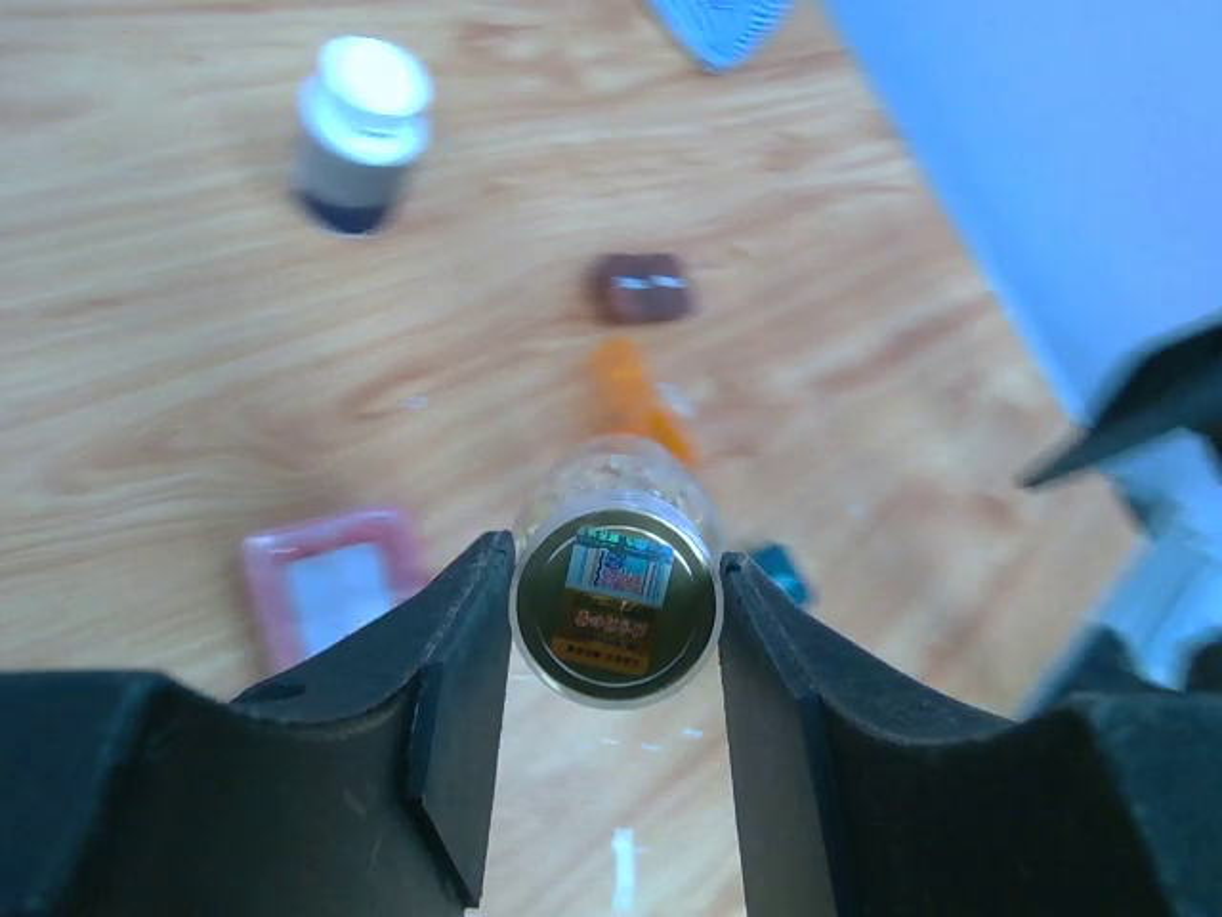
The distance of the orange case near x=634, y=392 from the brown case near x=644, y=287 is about 7.0 cm.
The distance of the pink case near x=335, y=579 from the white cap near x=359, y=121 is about 19.4 cm.
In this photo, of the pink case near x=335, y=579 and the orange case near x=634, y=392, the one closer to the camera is the pink case.
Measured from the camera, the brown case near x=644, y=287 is 43.1 cm away.
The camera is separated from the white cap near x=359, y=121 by 31.2 cm.
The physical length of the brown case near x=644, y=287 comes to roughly 6.2 cm.
